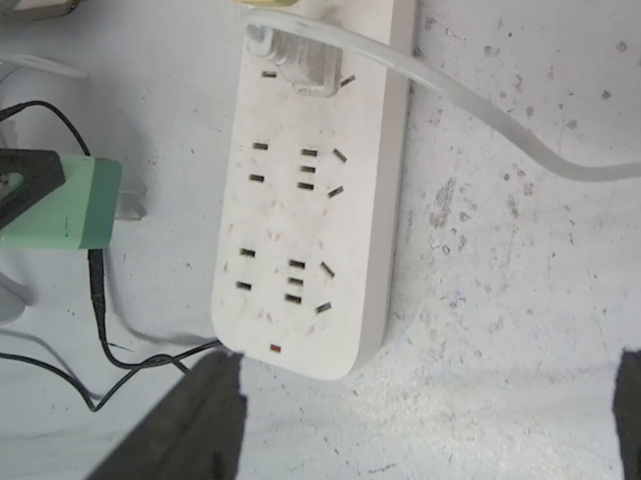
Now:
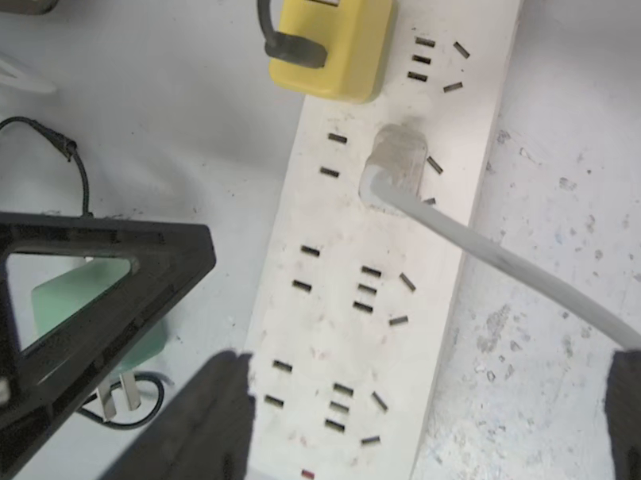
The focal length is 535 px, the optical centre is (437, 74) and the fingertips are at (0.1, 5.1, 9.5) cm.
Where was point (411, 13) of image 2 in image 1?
out of view
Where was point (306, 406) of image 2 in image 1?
[269, 285]
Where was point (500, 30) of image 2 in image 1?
out of view
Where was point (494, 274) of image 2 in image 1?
[437, 151]
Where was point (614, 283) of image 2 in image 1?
[548, 135]
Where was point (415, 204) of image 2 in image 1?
[335, 79]
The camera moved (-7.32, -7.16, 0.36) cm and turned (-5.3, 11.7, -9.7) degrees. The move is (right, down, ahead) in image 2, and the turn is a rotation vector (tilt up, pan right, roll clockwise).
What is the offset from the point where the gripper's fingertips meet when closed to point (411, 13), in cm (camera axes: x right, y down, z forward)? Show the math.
Match in image 1: out of view, so can't triangulate
Depth ≈ 20.6 cm
Right of the camera = (x - centre x) × depth / focal length = (411 - 437) × 20.6 / 535 = -1.0 cm
Down from the camera = (y - centre y) × depth / focal length = (13 - 74) × 20.6 / 535 = -2.3 cm
Offset = (right, down, depth) - fingertips = (-1.0, -2.3, 20.6) - (0.1, 5.1, 9.5) = (-1.1, -7.4, 11.1) cm
Between the fingers? no
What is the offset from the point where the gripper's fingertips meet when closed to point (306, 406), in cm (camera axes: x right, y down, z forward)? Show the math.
Match in image 1: (269, 285)
Lens distortion: small
Corrected for the turn = (269, 285) rotated by (5.3, -11.7, 9.7) degrees = (114, 205)
Shift in y = 205 - 406 = -201 px
Pixels from centre = 205 - 74 = 131 px
Depth = (focal length × move down - pixels from centre × move ahead) / shift = (535 × (-7.16) - 131 × 0.36) / (-201) = (-3830.6 - 47.16) / (-201) = -3877.76 / (-201) = 19.3 cm
Right of the camera ≈ -4.7 cm
Down from the camera ≈ 11.2 cm
Offset = (right, down, depth) - fingertips = (-4.7, 11.2, 19.3) - (0.1, 5.1, 9.5) = (-4.8, 6.1, 9.8) cm
Between the fingers? no
